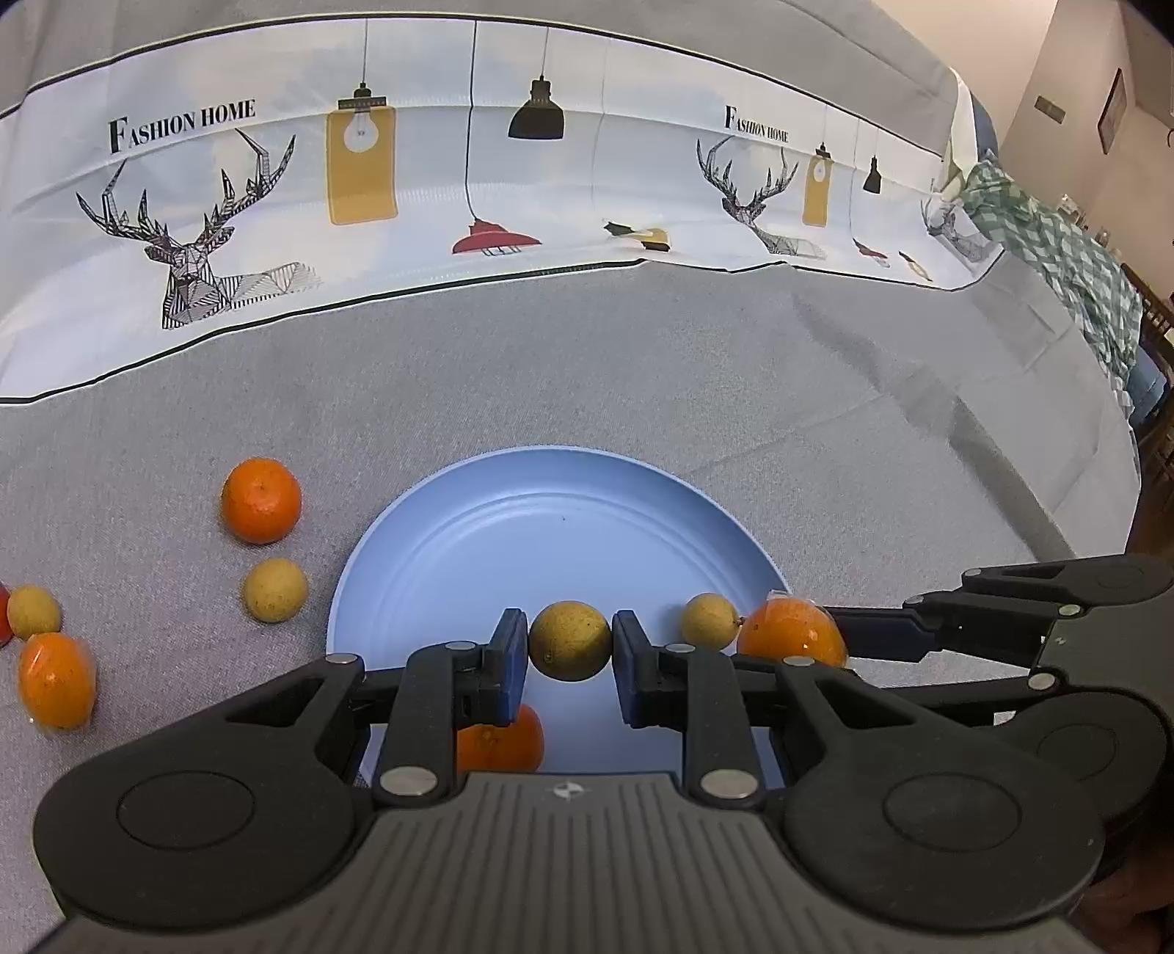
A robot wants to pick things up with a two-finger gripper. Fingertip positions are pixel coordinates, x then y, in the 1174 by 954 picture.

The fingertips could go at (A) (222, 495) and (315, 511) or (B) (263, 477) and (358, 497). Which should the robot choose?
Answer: A

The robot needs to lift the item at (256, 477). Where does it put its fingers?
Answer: [[207, 534], [321, 485]]

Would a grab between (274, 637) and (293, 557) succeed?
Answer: Yes

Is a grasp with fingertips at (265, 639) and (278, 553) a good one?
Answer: Yes

